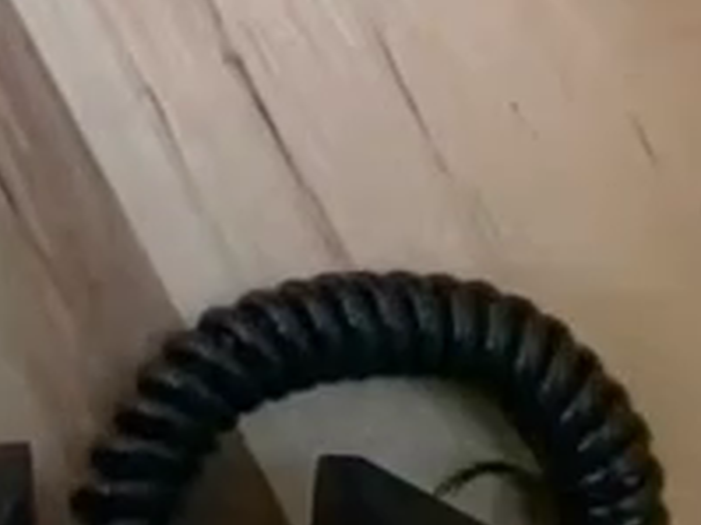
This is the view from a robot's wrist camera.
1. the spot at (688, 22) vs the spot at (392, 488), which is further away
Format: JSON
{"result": "spot at (688, 22)"}
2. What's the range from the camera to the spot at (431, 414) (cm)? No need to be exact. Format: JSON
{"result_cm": 12}
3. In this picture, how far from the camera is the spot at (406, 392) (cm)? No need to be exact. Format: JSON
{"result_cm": 12}
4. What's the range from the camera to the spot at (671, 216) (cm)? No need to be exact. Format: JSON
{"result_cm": 13}
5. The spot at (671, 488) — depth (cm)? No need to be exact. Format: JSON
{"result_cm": 12}
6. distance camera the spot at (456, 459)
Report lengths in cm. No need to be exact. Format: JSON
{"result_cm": 12}
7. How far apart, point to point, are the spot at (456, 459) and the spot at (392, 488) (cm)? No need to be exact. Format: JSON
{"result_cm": 2}
